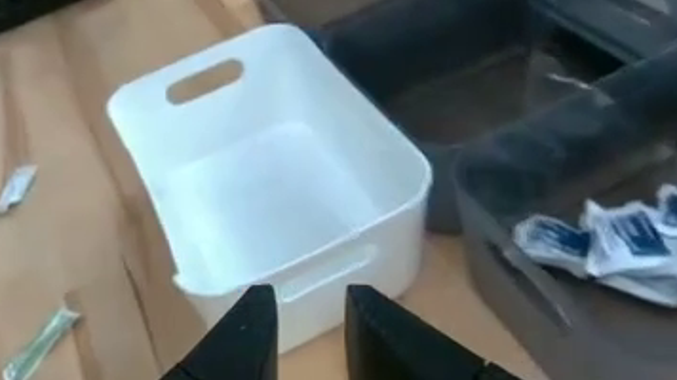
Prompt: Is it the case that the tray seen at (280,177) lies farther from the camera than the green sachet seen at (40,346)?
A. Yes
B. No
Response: A.

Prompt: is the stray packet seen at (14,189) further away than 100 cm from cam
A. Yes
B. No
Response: B.

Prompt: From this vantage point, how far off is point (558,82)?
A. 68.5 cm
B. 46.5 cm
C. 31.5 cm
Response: B.

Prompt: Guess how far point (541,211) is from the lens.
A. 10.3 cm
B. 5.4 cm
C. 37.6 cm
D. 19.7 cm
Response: C.

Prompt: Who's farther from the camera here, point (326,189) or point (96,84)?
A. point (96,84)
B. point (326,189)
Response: A.

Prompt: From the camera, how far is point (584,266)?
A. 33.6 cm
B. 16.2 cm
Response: A.

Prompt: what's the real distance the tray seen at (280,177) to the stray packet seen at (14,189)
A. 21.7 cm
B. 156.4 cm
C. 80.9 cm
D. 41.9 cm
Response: A.

